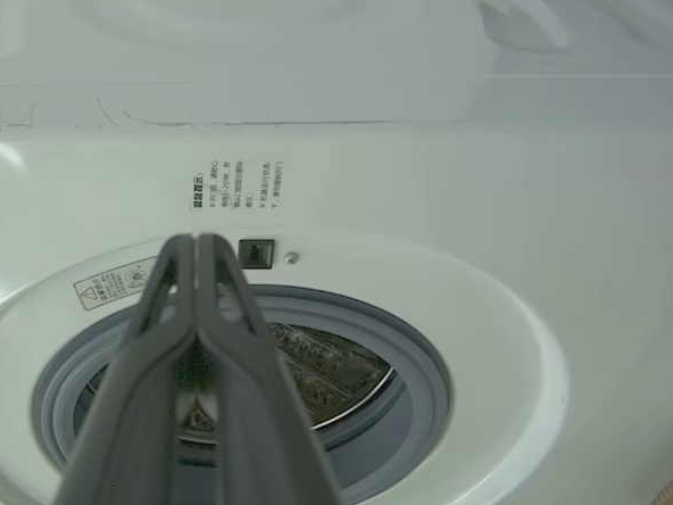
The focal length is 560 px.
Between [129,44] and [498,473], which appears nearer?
[129,44]

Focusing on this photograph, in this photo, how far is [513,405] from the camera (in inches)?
20.16

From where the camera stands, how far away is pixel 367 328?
0.412 metres

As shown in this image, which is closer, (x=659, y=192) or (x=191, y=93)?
(x=191, y=93)

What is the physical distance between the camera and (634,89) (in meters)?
0.358

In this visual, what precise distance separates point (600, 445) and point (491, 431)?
8.5cm

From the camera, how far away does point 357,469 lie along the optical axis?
0.582 metres

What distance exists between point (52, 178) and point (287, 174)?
0.405 ft

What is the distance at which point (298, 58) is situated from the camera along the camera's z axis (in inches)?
13.69

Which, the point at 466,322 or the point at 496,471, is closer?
the point at 466,322

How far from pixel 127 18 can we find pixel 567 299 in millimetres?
353

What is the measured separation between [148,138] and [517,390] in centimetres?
36.9

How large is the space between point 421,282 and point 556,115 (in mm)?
132

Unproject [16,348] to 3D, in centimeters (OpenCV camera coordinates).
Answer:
(-22.6, 7.1, 36.5)

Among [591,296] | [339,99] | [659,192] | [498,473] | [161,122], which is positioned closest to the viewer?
[161,122]

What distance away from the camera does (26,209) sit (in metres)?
0.275

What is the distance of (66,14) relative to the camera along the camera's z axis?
37.4 cm

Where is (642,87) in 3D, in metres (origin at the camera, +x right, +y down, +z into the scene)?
(0.171, -0.095, 0.362)

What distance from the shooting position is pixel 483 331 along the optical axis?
44.3cm

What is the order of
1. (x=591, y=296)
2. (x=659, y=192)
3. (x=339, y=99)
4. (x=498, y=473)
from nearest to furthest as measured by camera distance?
1. (x=339, y=99)
2. (x=659, y=192)
3. (x=591, y=296)
4. (x=498, y=473)

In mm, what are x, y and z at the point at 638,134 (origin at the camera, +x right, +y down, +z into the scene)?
(152, -62, 328)

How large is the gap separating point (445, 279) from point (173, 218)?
18.9 cm

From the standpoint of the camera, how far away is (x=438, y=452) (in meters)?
0.549
